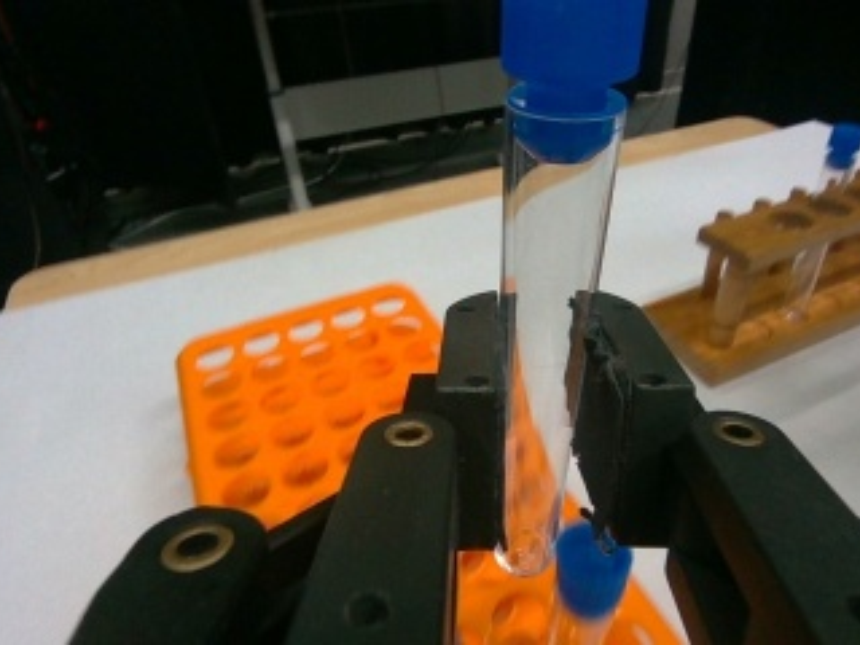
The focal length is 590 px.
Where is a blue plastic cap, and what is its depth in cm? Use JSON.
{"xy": [592, 571], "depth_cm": 10.1}
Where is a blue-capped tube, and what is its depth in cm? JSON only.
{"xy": [573, 38], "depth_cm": 5.1}
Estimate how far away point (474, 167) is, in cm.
214.3
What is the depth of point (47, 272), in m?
0.480
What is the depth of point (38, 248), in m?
1.258
